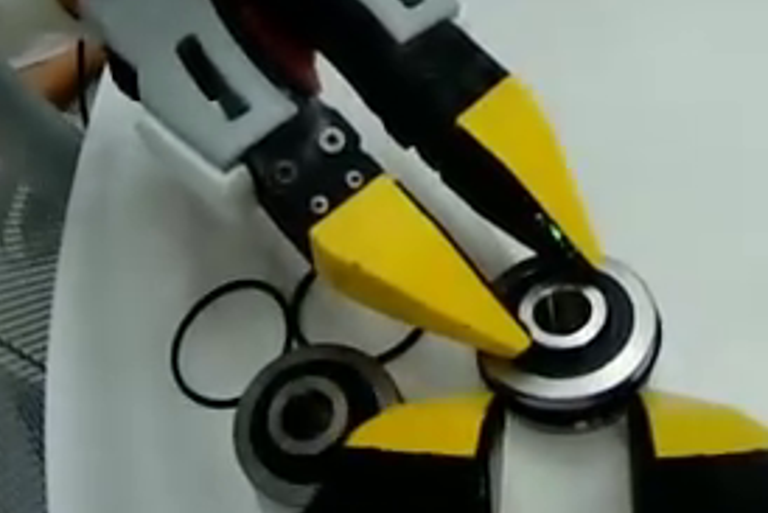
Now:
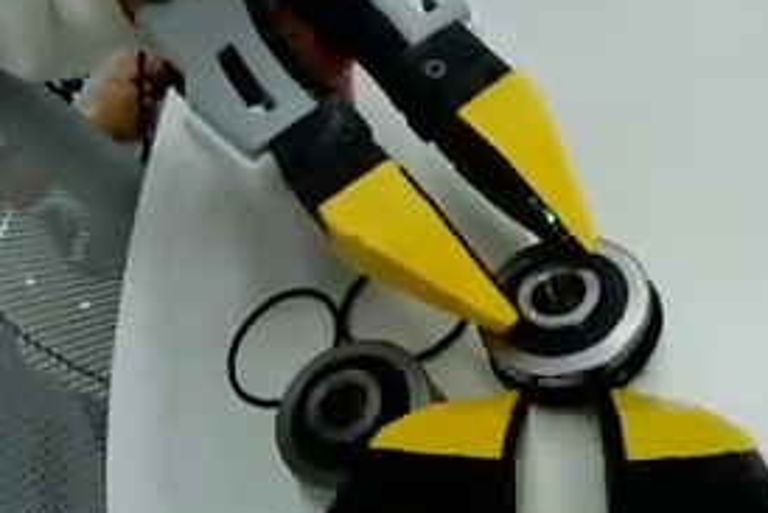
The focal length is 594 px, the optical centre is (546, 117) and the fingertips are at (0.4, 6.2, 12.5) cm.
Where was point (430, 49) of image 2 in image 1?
[420, 48]
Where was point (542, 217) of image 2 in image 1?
[547, 233]
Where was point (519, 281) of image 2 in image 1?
[519, 297]
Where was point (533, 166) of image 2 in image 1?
[540, 181]
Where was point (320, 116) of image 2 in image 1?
[302, 122]
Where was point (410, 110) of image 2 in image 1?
[387, 112]
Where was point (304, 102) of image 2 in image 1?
[281, 105]
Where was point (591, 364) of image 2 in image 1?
[601, 387]
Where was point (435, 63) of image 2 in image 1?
[427, 63]
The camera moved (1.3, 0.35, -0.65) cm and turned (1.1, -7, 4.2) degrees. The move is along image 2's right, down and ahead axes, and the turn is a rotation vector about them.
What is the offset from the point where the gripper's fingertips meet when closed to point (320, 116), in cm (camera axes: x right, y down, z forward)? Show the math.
Same point in image 1: (302, 122)
Lens distortion: too large to triangulate
Depth ≈ 13.6 cm
Right of the camera ≈ -5.4 cm
Down from the camera ≈ 0.0 cm
From the fingertips = (right, down, depth) - fingertips = (-5.4, 0.0, 13.6) - (0.4, 6.2, 12.5) = (-5.8, -6.2, 1.1) cm
Would closing now pinch that exact spot? no
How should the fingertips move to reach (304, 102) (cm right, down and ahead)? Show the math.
Same point in image 1: (281, 105)
Lens distortion: too large to triangulate
Depth ≈ 13.6 cm
Right of the camera ≈ -5.9 cm
Down from the camera ≈ -0.4 cm
From the fingertips = (right, down, depth) - fingertips = (-5.9, -0.4, 13.6) - (0.4, 6.2, 12.5) = (-6.3, -6.6, 1.1) cm
Would closing now pinch that exact spot? no
